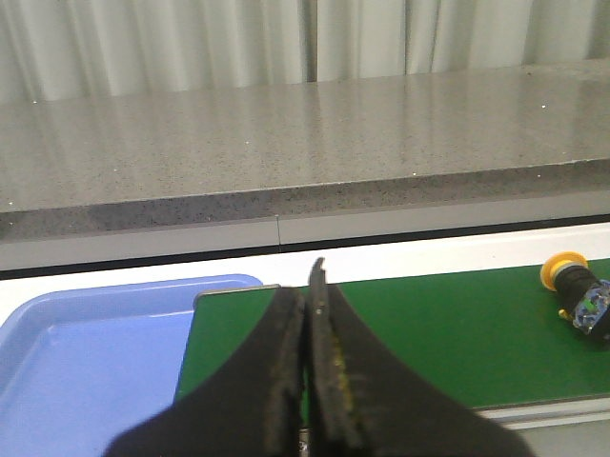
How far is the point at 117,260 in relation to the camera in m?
0.60

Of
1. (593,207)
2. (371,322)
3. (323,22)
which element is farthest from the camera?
(323,22)

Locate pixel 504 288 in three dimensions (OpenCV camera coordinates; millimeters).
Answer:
(175, 71, 413)

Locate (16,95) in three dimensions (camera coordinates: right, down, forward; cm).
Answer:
(-67.9, -26.2, 110.7)

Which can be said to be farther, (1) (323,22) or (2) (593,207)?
(1) (323,22)

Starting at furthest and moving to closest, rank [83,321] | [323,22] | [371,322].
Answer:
[323,22] → [83,321] → [371,322]

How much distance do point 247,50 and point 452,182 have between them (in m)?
0.67

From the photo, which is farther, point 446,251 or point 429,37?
point 429,37

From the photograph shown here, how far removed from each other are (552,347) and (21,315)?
19.24 inches

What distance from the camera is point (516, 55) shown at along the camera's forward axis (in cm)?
113.7

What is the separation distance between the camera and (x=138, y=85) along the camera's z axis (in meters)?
1.11

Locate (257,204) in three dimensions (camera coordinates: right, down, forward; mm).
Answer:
(-60, -4, 583)

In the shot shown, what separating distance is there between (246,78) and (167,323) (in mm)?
746

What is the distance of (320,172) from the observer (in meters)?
0.61

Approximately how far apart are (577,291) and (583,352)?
46mm

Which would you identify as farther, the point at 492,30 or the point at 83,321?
the point at 492,30

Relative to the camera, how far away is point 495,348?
34.9 centimetres

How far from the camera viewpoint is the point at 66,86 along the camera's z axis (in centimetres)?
109.3

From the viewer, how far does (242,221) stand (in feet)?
1.95

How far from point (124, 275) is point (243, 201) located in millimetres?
177

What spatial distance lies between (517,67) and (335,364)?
1.23 meters

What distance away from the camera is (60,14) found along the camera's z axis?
1033 millimetres

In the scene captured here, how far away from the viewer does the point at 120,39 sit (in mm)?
1058
